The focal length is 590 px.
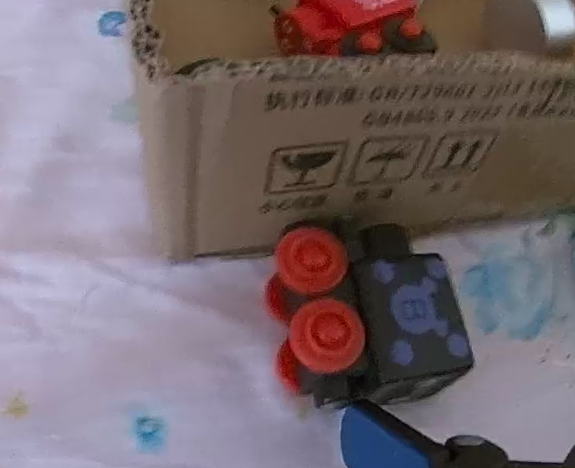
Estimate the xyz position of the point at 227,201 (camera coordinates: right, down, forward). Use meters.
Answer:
(-0.016, -0.009, 0.155)

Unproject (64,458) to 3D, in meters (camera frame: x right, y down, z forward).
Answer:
(-0.058, 0.060, 0.141)

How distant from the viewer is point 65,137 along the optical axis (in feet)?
0.652

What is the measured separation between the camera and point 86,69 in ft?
0.721

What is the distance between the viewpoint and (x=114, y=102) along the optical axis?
21.2 centimetres

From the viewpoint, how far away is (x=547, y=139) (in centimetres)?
16.8

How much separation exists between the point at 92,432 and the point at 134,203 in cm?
7.6

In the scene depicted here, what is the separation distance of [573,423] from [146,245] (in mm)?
154

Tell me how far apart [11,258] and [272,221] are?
0.082m

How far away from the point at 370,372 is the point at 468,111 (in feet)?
0.235

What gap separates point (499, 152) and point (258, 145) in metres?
0.077

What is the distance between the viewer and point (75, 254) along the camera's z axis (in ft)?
0.570

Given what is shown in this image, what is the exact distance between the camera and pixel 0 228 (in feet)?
0.568

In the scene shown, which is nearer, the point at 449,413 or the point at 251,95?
the point at 251,95

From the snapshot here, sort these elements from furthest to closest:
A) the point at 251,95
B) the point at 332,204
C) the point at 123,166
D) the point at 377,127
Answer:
the point at 123,166 > the point at 332,204 > the point at 377,127 > the point at 251,95

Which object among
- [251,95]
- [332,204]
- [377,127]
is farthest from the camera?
[332,204]

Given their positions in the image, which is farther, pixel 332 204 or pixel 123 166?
pixel 123 166

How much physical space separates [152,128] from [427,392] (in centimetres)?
10.5

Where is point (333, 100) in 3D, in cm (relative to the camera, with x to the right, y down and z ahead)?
(1.1, -3.0, 13.2)

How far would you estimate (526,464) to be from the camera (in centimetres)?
9.3

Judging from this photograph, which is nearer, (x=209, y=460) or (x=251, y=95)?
(x=251, y=95)

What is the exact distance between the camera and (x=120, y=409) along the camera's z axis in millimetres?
151

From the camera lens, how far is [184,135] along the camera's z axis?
0.128 m
